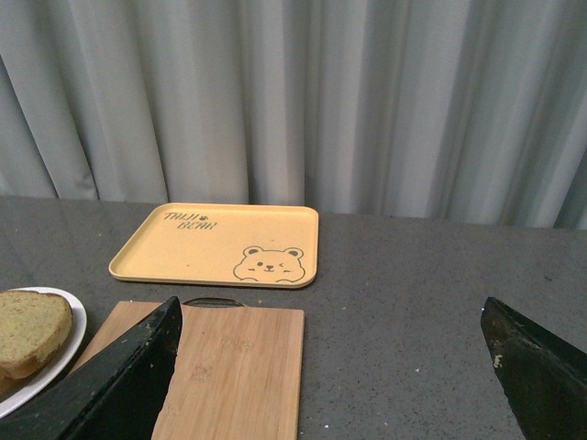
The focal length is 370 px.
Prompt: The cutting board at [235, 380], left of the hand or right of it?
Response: Left.

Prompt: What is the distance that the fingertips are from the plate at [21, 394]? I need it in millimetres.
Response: 397 mm.

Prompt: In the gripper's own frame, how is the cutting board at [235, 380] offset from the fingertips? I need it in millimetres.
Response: 67 mm to the left, 248 mm down, 161 mm forward.

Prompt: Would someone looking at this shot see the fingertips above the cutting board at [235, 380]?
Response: Yep.

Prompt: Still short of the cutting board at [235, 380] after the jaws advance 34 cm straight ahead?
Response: Nope.

